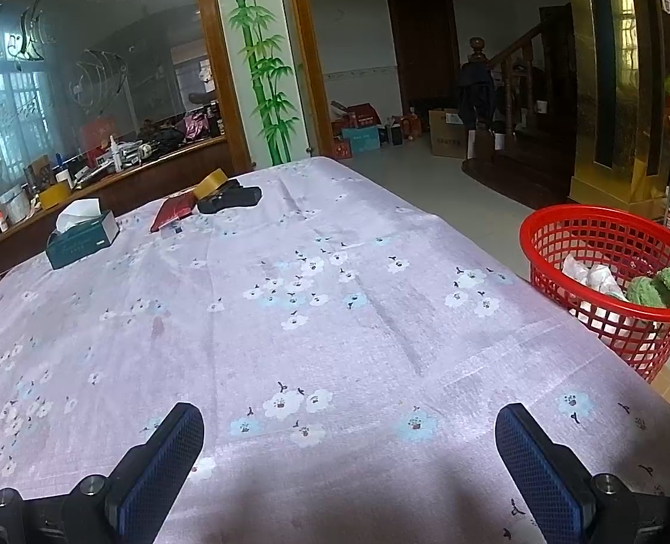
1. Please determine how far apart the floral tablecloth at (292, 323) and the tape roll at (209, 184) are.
Around 47.0 cm.
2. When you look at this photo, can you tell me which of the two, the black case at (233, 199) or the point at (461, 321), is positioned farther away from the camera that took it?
The black case at (233, 199) is farther.
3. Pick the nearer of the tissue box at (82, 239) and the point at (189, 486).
I'd say the point at (189, 486).
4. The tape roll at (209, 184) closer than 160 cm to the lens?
yes
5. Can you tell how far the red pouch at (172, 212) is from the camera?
62.5 cm, roughly.
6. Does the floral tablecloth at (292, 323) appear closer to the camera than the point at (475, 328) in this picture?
no
